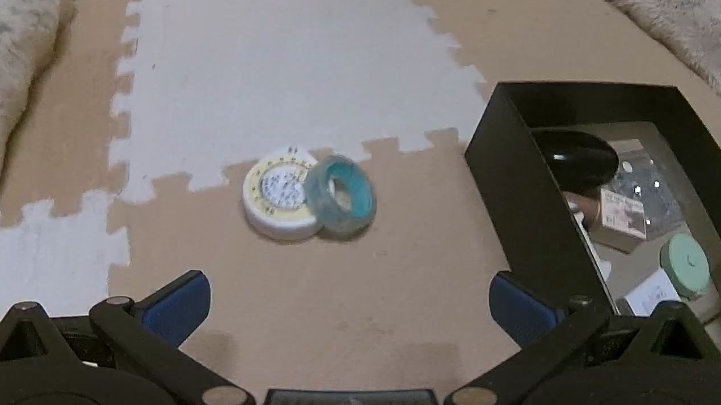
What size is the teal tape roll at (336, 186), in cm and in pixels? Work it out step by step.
True size ≈ 4.4 cm
Opposite edges: (318, 163), (363, 228)
Apparent size = √((363 - 318)² + (228 - 163)²) = 79 px
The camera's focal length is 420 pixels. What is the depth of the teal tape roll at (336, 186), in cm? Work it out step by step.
Depth = focal length × true size / apparent size = 420 × 4.4 / 79 = 23.4 cm
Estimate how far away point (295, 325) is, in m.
0.211
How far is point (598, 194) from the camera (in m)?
0.259
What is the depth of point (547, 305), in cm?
10.0
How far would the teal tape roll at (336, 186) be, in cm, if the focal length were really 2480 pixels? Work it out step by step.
Depth = focal length × true size / apparent size = 2480 × 4.4 / 79 = 138.1 cm
